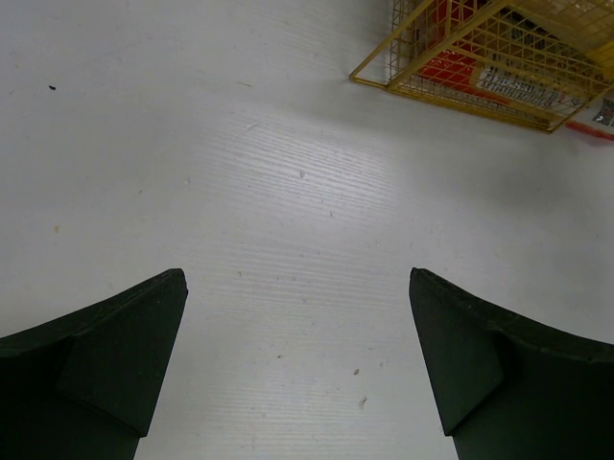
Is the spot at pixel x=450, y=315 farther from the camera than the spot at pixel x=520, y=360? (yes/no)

Yes.

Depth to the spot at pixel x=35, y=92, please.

Roughly 0.248 m.

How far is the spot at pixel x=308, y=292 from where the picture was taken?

Roughly 0.309 m.

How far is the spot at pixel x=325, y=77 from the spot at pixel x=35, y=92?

Roughly 0.213 m.

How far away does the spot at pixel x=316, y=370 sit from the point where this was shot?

Roughly 0.310 m.

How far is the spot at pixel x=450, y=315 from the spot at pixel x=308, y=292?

Roughly 0.209 m.

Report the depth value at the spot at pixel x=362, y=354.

Roughly 0.325 m.

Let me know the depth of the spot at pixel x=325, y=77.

Roughly 0.319 m.

